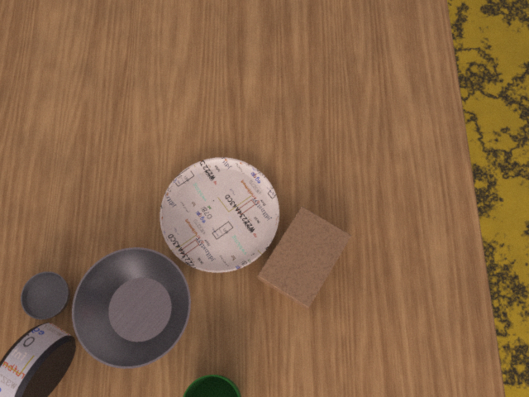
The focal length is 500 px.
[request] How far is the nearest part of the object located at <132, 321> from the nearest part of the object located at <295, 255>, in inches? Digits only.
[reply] 3.0
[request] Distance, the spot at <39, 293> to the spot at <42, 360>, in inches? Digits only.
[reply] 4.5
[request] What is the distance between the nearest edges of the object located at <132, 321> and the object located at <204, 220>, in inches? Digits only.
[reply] 0.9
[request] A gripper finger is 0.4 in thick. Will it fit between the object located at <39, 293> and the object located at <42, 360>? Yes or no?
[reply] Yes.
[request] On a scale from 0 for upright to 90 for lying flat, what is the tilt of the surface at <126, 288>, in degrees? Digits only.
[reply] 89
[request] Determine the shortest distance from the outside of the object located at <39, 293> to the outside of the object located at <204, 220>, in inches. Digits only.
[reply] 4.7
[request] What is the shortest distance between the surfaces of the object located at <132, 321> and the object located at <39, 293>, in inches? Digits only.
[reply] 1.2
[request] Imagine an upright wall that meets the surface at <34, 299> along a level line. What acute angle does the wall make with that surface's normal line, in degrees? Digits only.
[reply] 0
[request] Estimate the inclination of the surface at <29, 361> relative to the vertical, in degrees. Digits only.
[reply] 75
